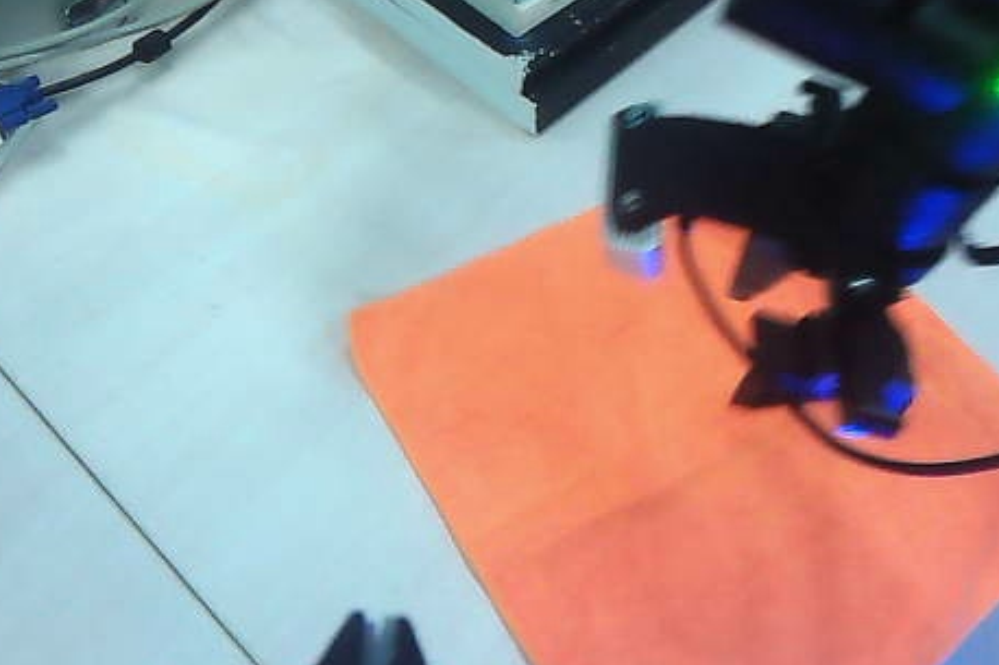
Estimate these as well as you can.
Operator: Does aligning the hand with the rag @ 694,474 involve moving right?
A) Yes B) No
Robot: A)
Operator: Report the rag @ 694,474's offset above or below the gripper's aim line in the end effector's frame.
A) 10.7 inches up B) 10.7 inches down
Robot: B)
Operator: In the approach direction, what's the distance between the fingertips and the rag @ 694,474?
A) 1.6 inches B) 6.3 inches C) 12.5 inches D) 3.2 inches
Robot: C)
